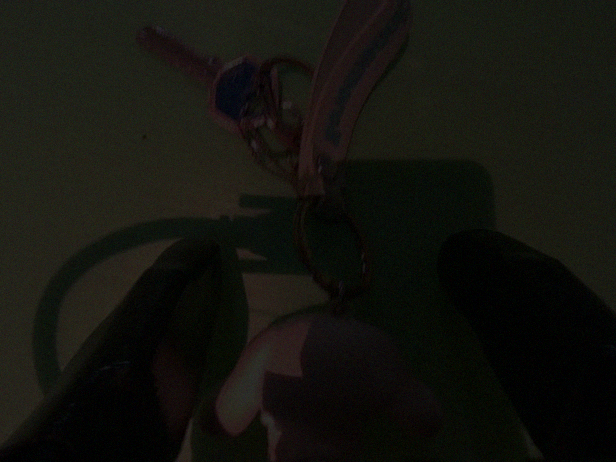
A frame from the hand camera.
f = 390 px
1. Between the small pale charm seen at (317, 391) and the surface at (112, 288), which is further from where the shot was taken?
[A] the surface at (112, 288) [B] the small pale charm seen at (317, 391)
[A] the surface at (112, 288)
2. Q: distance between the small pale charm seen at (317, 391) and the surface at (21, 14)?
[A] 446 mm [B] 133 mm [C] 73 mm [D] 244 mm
[B] 133 mm
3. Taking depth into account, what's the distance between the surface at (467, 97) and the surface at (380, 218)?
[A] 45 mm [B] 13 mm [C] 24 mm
[A] 45 mm
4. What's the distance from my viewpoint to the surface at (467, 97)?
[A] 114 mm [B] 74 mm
[A] 114 mm
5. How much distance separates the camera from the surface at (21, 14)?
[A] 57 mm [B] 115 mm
[B] 115 mm
